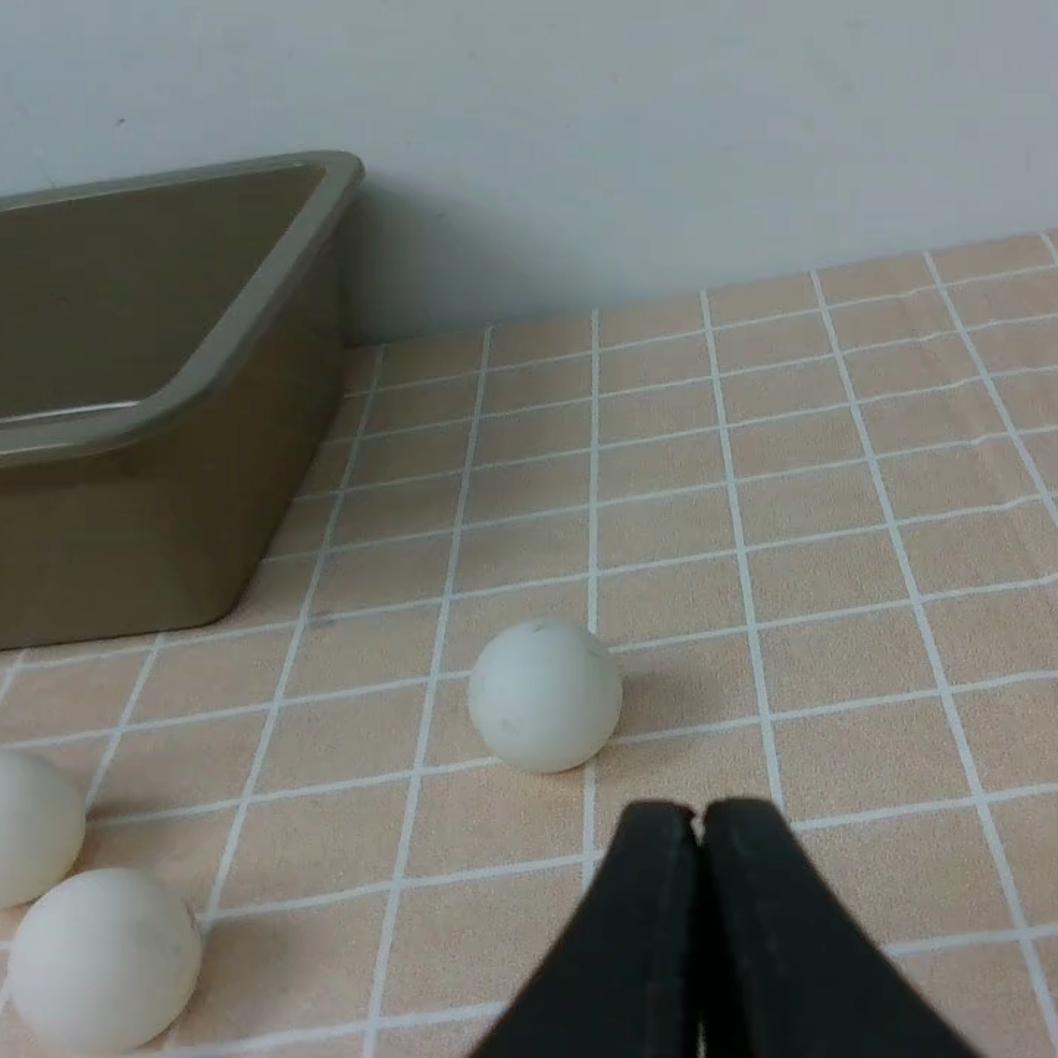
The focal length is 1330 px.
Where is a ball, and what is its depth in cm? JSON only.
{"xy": [544, 678], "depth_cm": 33.0}
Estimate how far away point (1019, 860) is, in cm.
30.3
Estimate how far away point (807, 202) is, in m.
0.57
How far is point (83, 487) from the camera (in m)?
0.39
